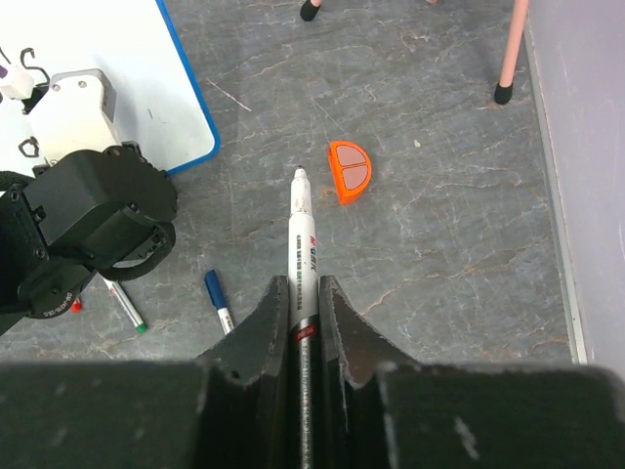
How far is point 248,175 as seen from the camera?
0.478 m

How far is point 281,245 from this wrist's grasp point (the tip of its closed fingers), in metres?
0.313

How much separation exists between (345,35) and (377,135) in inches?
5.59

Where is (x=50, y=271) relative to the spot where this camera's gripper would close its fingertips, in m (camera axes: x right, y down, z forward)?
(-0.142, 0.002, 0.079)

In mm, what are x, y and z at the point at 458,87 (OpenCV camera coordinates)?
(180, -182, 519)

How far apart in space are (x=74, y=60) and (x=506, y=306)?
49.0 cm

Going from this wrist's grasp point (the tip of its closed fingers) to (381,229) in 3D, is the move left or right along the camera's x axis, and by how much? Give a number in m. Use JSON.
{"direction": "right", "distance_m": 0.078}

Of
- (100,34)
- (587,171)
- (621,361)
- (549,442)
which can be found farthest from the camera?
(587,171)

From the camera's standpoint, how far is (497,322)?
450 mm

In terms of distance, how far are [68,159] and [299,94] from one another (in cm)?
33.3

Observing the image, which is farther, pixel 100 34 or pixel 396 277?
pixel 396 277

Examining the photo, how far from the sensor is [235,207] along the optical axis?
46.9cm

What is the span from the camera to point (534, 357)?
17.43 inches

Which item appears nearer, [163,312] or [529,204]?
[163,312]

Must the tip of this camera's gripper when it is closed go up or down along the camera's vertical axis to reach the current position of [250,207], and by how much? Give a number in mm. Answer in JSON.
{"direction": "up", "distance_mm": 48}

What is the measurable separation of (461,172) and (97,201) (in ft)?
1.311

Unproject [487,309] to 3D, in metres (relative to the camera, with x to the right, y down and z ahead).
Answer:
(0.189, 0.081, 0.453)

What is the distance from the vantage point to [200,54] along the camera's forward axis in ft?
1.687

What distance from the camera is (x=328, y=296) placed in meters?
0.118

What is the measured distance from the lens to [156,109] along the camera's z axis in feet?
1.362

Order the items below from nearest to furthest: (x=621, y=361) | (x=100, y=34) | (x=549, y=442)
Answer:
1. (x=549, y=442)
2. (x=100, y=34)
3. (x=621, y=361)

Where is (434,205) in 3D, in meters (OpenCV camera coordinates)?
(0.139, -0.033, 0.479)

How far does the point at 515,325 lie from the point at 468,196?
0.494ft

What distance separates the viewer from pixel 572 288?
46.3 centimetres

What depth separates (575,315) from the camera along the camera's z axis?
17.98 inches
